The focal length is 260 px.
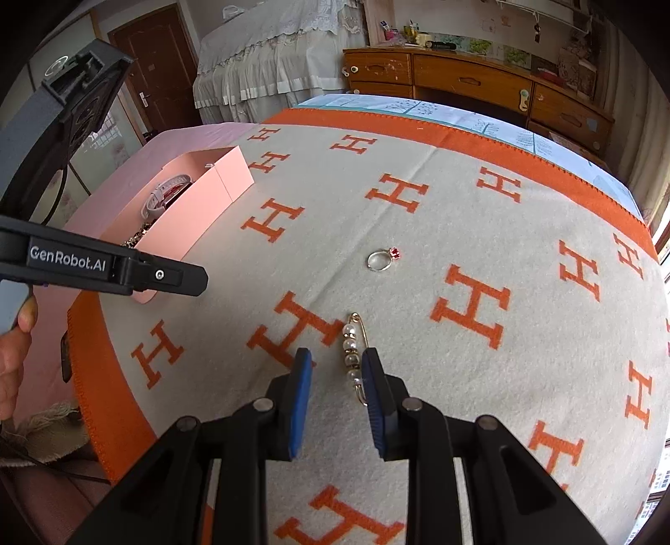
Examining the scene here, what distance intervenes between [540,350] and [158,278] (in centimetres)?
21.9

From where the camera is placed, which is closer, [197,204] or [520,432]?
[520,432]

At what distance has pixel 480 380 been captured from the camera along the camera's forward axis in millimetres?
114

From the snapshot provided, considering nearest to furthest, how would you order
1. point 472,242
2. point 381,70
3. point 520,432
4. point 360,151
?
point 520,432 < point 472,242 < point 360,151 < point 381,70

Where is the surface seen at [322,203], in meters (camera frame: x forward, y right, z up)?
(0.212, -0.012, 0.073)

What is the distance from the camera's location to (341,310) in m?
0.15

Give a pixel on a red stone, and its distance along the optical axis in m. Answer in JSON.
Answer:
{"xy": [382, 259], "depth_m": 0.168}

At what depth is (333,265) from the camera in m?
0.17

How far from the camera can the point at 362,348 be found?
135mm

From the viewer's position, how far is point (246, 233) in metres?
0.21

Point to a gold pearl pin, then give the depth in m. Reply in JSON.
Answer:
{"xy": [354, 356], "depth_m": 0.132}

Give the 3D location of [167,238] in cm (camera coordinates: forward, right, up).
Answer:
(18.7, -14.7, 4.4)

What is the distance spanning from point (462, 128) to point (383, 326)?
323mm

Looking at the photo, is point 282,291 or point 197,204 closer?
point 282,291

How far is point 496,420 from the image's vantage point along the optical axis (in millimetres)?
64

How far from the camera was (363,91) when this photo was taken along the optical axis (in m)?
0.94

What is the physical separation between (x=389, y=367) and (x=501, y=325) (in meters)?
0.07

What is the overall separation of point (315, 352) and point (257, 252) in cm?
9.6

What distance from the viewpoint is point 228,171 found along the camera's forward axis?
0.719ft

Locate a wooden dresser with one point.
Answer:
(461, 80)
